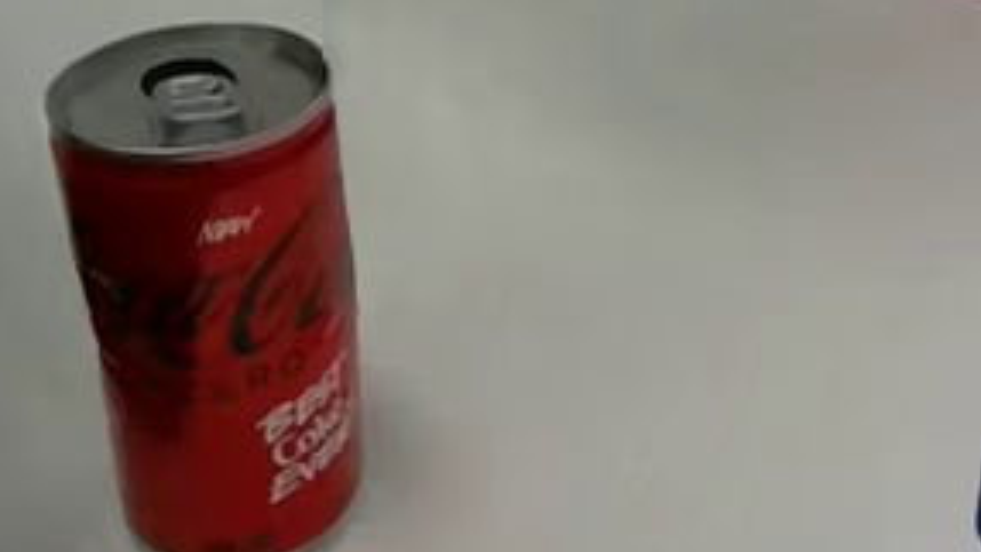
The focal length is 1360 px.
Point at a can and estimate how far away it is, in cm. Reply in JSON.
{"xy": [210, 306], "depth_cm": 24.1}
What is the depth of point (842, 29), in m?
0.504
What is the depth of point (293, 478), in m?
0.269
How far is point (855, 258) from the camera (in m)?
0.374
